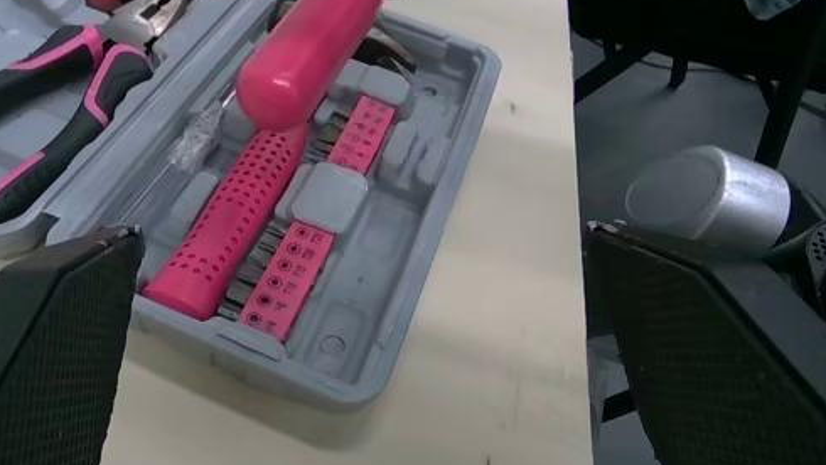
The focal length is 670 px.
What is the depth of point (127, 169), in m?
0.24
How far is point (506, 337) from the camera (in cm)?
24.0
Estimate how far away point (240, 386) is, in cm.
21.3
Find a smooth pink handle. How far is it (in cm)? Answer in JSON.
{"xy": [285, 80], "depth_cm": 17.2}
